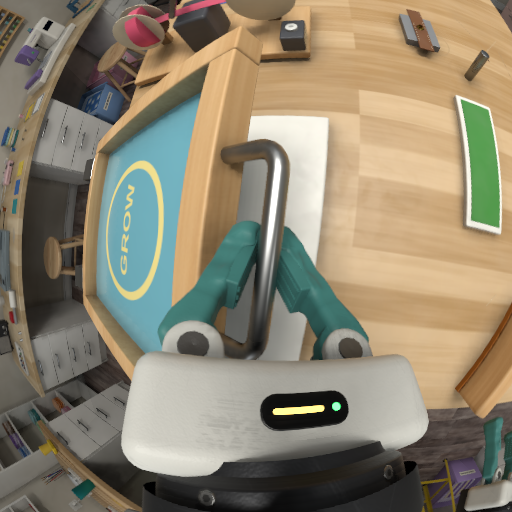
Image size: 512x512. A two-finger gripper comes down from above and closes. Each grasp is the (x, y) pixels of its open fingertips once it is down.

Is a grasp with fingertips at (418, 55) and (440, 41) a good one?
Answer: Yes

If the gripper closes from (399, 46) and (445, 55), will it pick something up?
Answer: No

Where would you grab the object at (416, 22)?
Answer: [[396, 27], [439, 38]]

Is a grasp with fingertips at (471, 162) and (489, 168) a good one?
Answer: No

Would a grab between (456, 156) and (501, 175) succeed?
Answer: Yes

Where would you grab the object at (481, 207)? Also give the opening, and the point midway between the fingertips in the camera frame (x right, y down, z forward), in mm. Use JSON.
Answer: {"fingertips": [[455, 153], [501, 169]], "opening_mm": 90, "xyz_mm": [312, -132, 205]}

